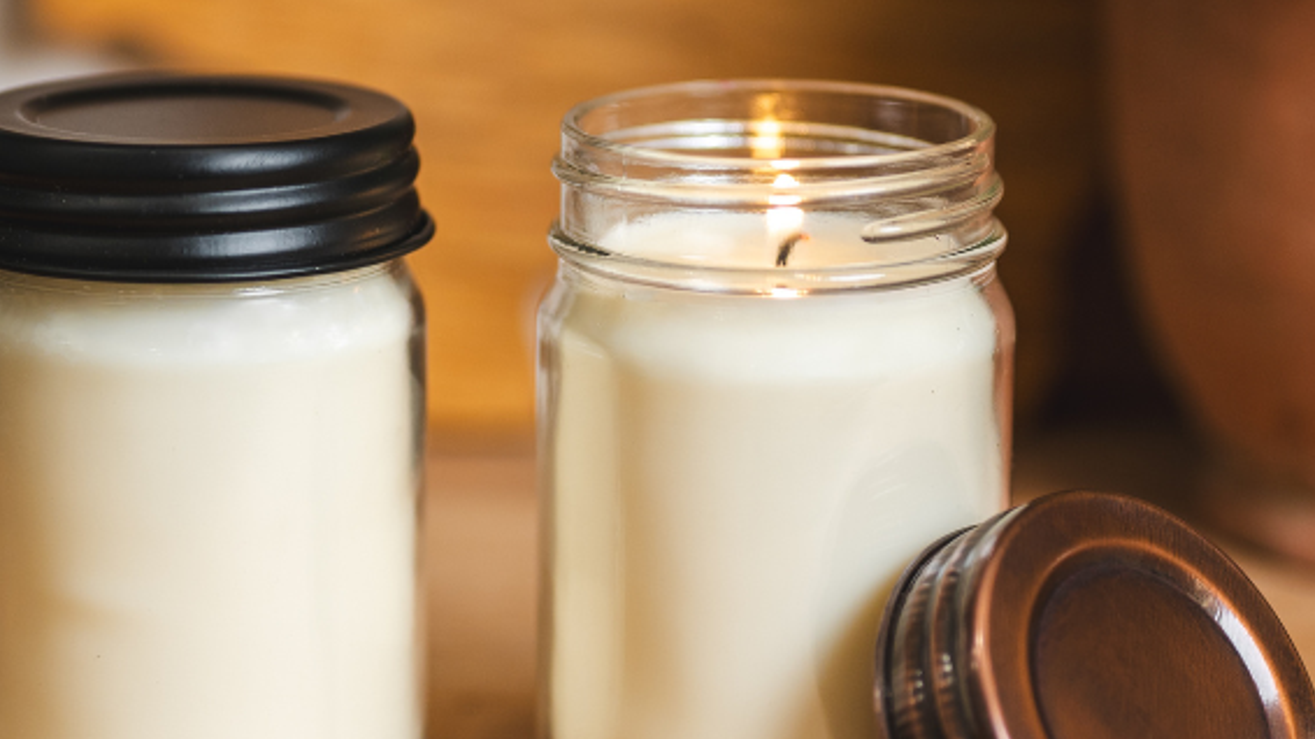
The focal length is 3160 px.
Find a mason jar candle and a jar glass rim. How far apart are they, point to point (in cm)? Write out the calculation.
Mason jar candle: at (756, 472), depth: about 45.9 cm
Jar glass rim: at (779, 168), depth: about 46.4 cm
Difference in the image plane: about 4.5 cm
Depth difference = 46.4 - 45.9 = 0.5 cm
Straight-line distance = sqrt(difference in the image plane^2 + depth difference^2) = sqrt(4.5^2 + 0.5^2) = 4.5 cm
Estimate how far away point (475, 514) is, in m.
0.673
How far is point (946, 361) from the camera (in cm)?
46.8
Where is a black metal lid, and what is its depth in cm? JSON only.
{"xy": [184, 180], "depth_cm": 44.6}
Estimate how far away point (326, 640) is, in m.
0.471
